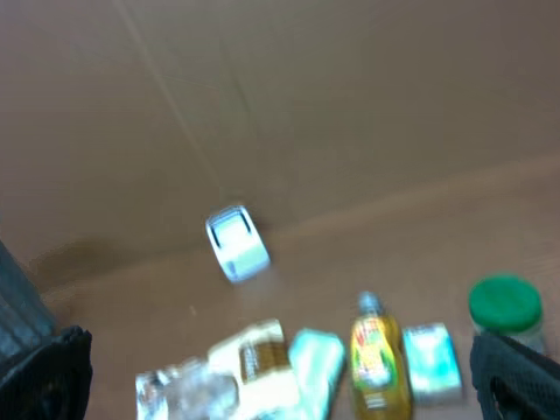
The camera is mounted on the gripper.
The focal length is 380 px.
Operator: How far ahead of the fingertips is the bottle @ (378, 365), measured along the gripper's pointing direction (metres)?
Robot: 0.236 metres
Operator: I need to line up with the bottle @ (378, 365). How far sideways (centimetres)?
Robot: 9.6 centimetres to the right
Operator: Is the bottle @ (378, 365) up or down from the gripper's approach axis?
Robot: down
